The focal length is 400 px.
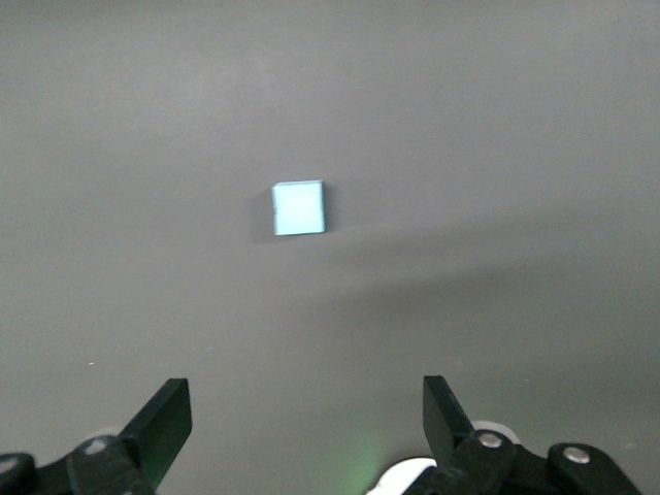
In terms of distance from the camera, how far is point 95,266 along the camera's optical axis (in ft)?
1.876

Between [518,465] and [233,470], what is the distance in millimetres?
676

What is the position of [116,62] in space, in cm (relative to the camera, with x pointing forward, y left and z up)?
(50.8, 27.8, 24.3)

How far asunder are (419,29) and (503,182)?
23.2 centimetres

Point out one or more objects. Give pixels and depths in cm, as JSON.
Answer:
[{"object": "blue block", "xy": [298, 208], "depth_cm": 50.1}]

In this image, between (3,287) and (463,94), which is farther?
(3,287)

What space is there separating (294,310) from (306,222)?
15.6cm

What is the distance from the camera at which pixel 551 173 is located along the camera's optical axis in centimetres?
55.4

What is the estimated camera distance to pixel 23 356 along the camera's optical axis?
60.2cm

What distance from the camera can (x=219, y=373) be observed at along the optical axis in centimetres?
61.7

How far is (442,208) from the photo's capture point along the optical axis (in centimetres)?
56.3

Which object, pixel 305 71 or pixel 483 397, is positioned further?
pixel 483 397

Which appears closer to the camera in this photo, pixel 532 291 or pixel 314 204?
pixel 314 204

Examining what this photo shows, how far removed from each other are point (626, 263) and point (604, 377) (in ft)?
0.625

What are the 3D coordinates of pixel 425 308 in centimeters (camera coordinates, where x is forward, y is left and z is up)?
(59.9, -13.8, -8.5)

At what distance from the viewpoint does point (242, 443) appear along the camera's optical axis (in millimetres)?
649

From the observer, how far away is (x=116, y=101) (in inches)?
20.43

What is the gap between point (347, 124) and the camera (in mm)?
533
